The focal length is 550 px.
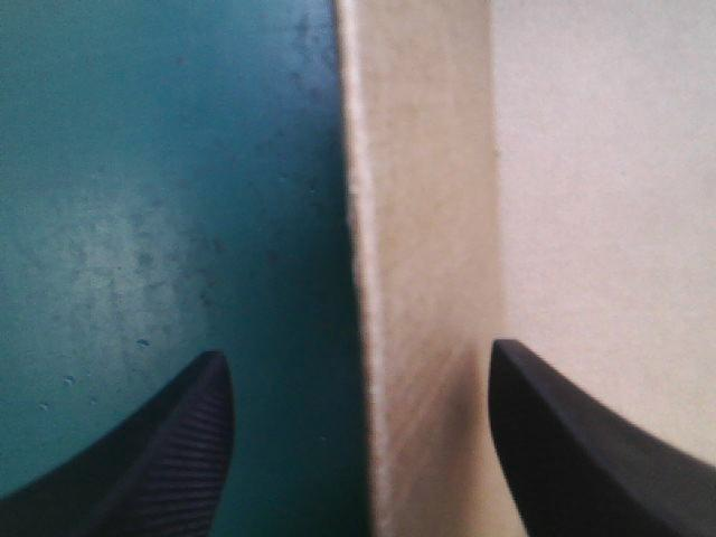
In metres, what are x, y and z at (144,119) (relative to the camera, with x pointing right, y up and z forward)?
(-0.065, 0.038, 0.172)

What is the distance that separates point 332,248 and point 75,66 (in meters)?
0.096

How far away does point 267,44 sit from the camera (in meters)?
0.167

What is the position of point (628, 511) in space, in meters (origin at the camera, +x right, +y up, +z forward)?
(0.031, -0.031, 0.064)

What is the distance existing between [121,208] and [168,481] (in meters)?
0.115

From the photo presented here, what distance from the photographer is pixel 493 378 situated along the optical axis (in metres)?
0.113

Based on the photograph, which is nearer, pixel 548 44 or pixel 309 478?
pixel 548 44

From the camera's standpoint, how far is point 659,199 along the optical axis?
0.172m

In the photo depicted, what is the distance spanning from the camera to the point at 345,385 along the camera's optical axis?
0.188 meters

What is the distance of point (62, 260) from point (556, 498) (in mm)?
162

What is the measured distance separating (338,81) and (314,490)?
5.50 inches

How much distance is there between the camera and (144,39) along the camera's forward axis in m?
0.168

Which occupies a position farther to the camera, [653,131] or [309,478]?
[309,478]

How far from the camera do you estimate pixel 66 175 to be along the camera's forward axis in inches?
6.95

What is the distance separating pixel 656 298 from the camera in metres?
0.178

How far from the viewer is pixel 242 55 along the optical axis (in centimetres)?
16.8

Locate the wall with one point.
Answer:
(425,280)
